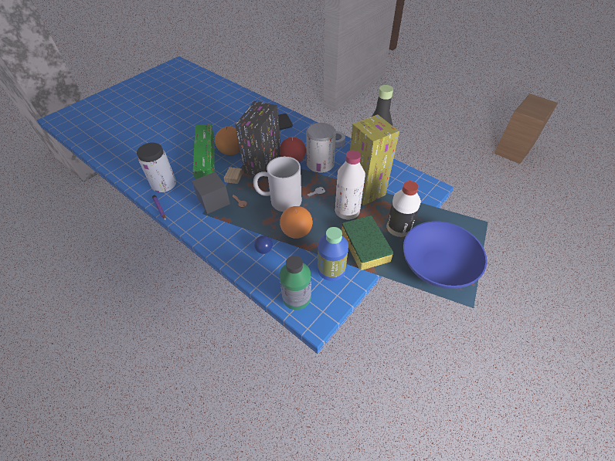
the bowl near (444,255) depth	78.7 centimetres
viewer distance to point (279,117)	111.6 centimetres
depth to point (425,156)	194.4 centimetres
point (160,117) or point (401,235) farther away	point (160,117)
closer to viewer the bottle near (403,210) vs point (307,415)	the bottle near (403,210)
